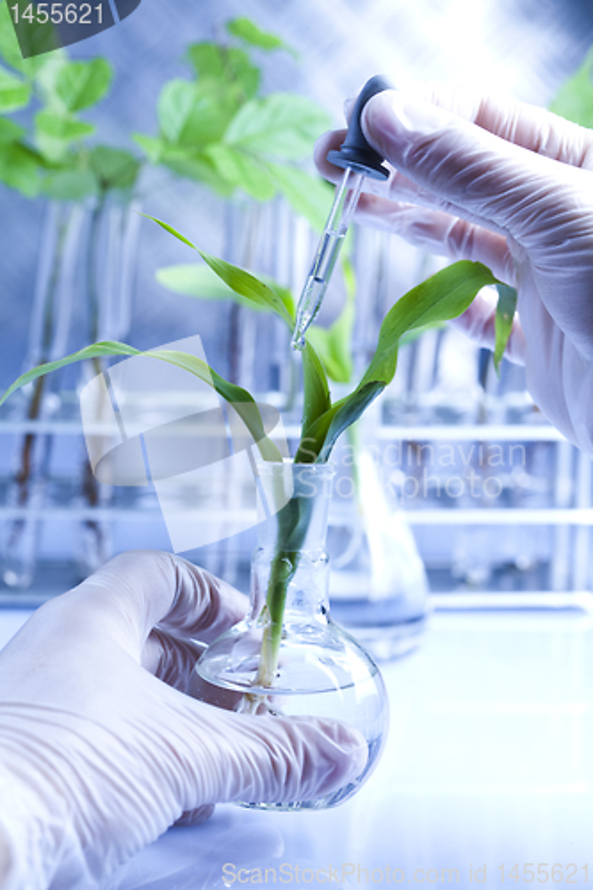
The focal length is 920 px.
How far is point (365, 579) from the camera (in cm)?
44.9
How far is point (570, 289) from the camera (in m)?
0.31
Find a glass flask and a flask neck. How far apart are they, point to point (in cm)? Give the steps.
Glass flask: at (296, 629), depth ≈ 30.1 cm
Flask neck: at (292, 540), depth ≈ 29.6 cm
Gap across the image ≈ 3.0 cm
Depth gap = 30.1 - 29.6 = 0.5 cm
Straight-line distance = √(gap across the image² + depth gap²) = √(3.0² + 0.5²) = 3.0 cm
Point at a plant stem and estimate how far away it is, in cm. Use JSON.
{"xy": [282, 581], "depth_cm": 29.6}
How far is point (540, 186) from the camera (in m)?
0.30
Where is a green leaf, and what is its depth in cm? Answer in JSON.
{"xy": [280, 308], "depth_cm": 29.7}
